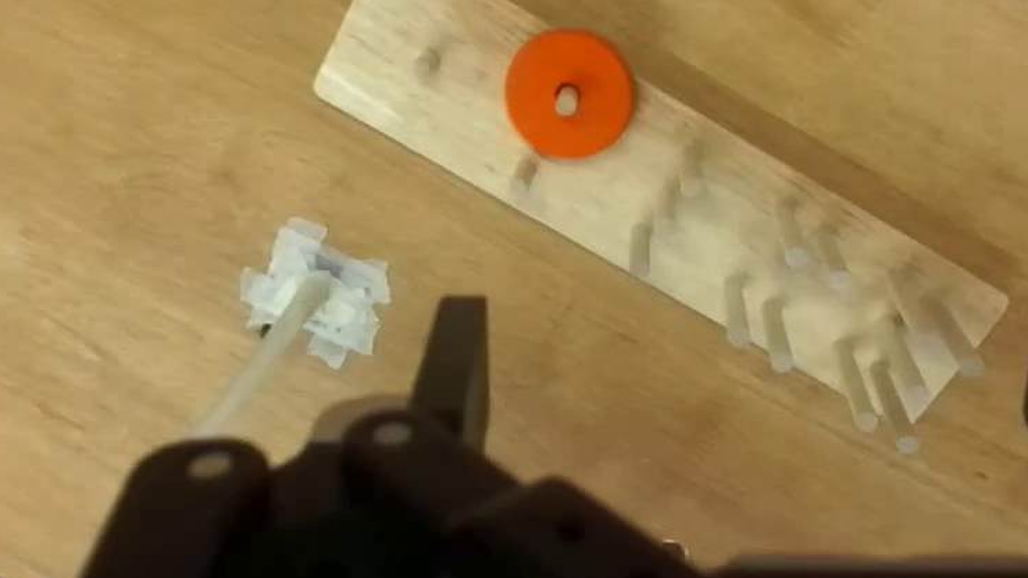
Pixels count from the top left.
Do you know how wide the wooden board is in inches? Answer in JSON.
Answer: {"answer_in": 2.1}
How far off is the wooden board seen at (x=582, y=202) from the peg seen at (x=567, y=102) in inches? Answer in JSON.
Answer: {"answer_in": 1.5}
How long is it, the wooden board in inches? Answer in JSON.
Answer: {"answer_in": 8.5}
